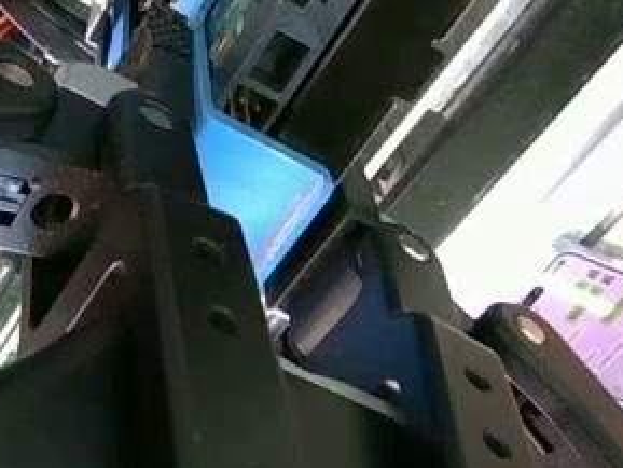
Point (x=518, y=141) appears at a camera distance of 0.209 m.
The distance from the camera to point (x=48, y=225) is 0.106 m.
Of point (x=548, y=147) and point (x=82, y=145), the one in front from the camera's view is point (x=82, y=145).
From the camera's viewpoint, the closer of point (x=511, y=33) and point (x=410, y=350) is point (x=410, y=350).
Point (x=410, y=350) lies at a distance from point (x=548, y=147) of about 0.340 m.
The scene depth at point (x=143, y=244) is 0.086 m.
